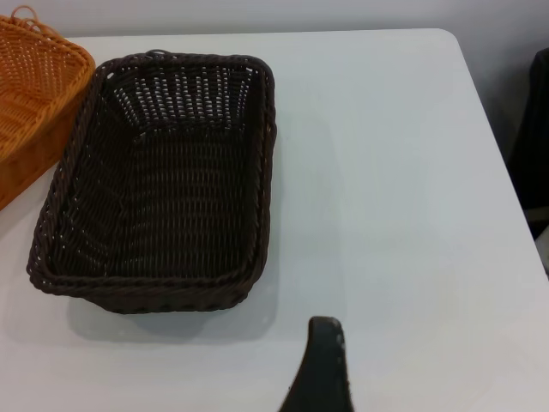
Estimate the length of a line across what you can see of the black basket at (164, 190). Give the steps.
Real size ≈ 20.6 cm
Opposite edges: (54, 175), (270, 190)
Size in the image = √((270 − 54)² + (190 − 175)²) = 217 px
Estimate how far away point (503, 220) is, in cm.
56.6
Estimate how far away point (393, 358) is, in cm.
47.7
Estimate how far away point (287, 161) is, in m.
0.613
